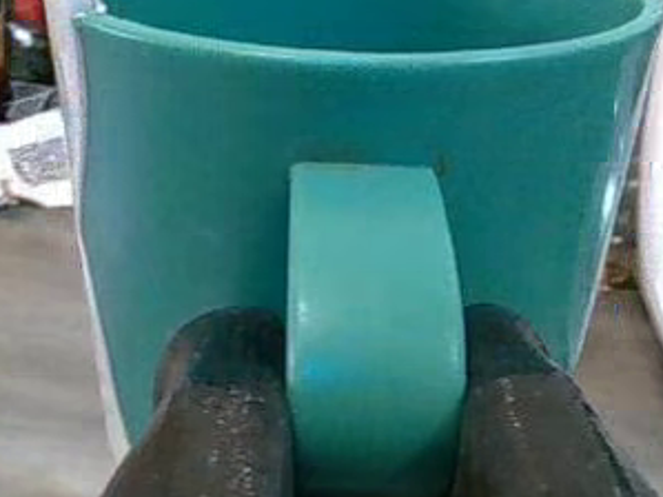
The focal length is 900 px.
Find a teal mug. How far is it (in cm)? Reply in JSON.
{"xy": [366, 138], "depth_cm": 9.1}
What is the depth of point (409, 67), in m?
0.088
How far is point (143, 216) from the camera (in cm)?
10.9
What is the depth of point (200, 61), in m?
0.092
